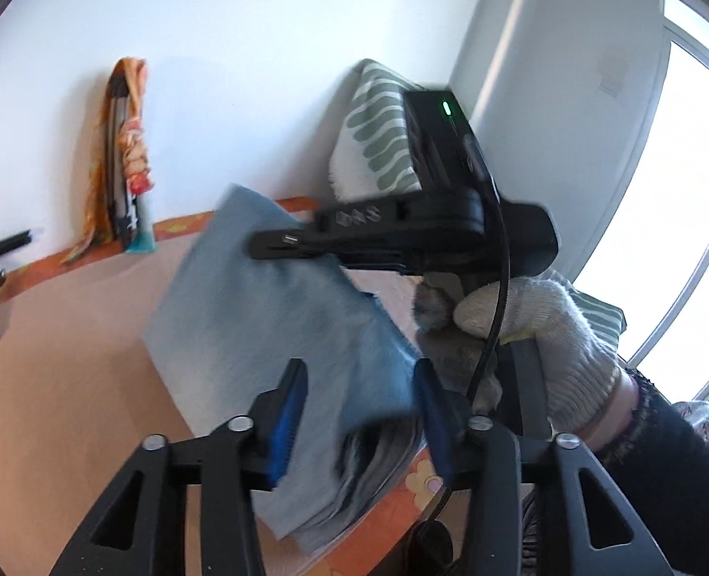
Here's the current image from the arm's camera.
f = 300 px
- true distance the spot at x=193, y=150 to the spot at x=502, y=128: 44 in
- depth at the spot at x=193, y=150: 17 in
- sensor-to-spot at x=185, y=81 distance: 14 in
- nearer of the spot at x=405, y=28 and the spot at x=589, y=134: the spot at x=405, y=28
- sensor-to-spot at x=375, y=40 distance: 21 in
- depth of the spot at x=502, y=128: 39 in
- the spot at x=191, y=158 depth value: 18 in
